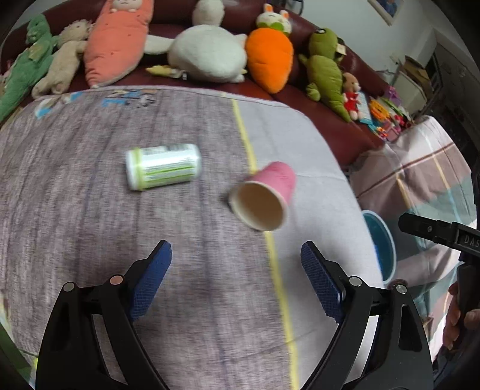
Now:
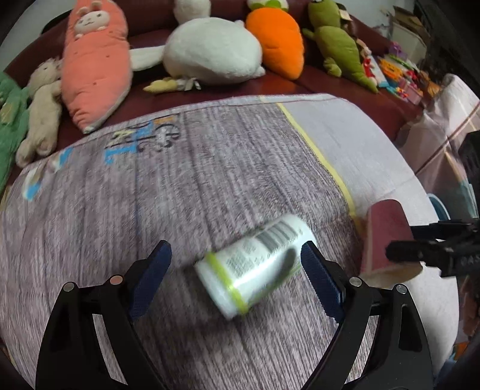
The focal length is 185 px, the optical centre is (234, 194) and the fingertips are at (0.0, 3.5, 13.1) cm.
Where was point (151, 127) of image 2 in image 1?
[139, 93]
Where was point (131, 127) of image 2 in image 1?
[126, 89]
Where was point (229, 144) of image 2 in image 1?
[183, 113]
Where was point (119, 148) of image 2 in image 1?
[114, 99]
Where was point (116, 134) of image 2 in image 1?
[115, 91]
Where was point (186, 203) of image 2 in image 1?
[141, 136]
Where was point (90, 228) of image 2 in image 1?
[78, 138]
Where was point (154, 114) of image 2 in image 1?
[144, 86]
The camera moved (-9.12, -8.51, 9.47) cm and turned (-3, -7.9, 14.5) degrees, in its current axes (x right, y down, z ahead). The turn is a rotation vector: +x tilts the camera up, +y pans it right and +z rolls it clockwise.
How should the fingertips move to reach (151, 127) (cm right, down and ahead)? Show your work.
Match in image 1: (139, 93)
Lens distortion: too large to triangulate
Depth ≈ 24.9 cm
Right of the camera ≈ -12.8 cm
Down from the camera ≈ -10.3 cm
From the fingertips = (right, down, depth) − fingertips = (-12.8, -10.3, 24.9) − (0.0, 3.5, 13.1) = (-12.8, -13.8, 11.8) cm
Would the fingertips close on that exact spot? no
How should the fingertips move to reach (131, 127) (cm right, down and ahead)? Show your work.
Match in image 1: (126, 89)
Lens distortion: too large to triangulate
Depth ≈ 24.7 cm
Right of the camera ≈ -16.6 cm
Down from the camera ≈ -10.8 cm
From the fingertips = (right, down, depth) − fingertips = (-16.6, -10.8, 24.7) − (0.0, 3.5, 13.1) = (-16.6, -14.3, 11.6) cm
Would the fingertips close on that exact spot? no
